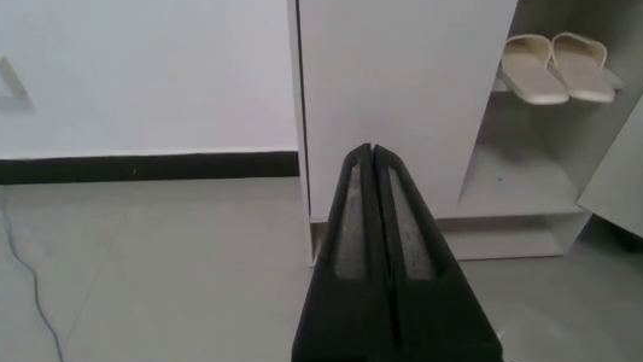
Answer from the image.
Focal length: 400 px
1. Locate the white slippers with one point.
x=560, y=65
2. Which of the two, pixel x=641, y=247 or pixel x=97, y=332, is further from the camera?
Pixel x=641, y=247
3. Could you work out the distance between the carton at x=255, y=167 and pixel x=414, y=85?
No carton in view
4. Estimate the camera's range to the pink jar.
Not in the image
